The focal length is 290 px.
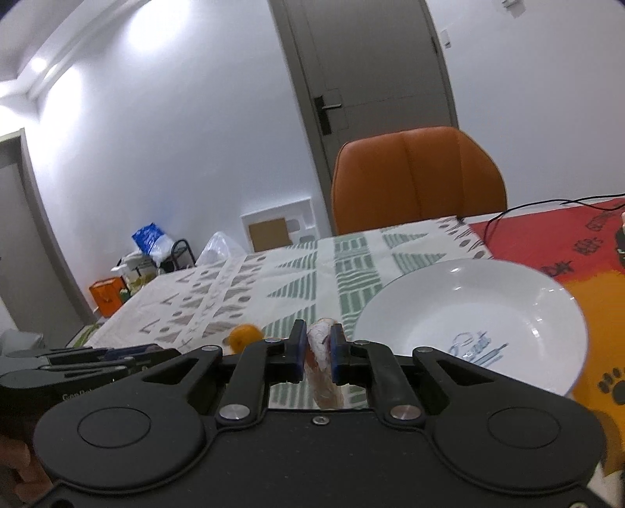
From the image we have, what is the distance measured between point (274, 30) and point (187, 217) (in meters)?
1.337

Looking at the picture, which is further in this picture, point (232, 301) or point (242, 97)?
point (242, 97)

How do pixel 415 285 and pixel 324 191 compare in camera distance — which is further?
pixel 324 191

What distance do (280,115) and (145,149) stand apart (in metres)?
0.983

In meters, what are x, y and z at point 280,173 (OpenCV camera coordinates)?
(-0.237, -0.502, 1.669)

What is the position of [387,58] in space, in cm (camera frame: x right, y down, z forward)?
(37.2, -111.6, 132.2)

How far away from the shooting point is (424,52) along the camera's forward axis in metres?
1.278

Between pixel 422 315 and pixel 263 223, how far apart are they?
1.571 m

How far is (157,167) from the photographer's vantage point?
1694mm

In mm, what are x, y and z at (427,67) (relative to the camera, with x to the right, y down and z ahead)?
(604, -1080, 1318)

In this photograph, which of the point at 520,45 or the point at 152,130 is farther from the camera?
the point at 152,130

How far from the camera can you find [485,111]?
106.7 cm

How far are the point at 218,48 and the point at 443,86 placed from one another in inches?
53.02

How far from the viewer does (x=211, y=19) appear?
125.2cm

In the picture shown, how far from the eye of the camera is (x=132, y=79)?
1415mm

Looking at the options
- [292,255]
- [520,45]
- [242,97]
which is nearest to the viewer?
[292,255]

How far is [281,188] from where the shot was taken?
1.707 m

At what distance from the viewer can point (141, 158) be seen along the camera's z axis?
1.669 metres

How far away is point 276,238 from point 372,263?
4.671 ft

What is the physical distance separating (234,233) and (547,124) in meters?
1.789

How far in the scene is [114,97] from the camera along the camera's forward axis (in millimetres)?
1467

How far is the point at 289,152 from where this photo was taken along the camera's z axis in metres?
1.611

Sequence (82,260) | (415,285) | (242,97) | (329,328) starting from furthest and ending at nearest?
(82,260) > (242,97) > (415,285) > (329,328)
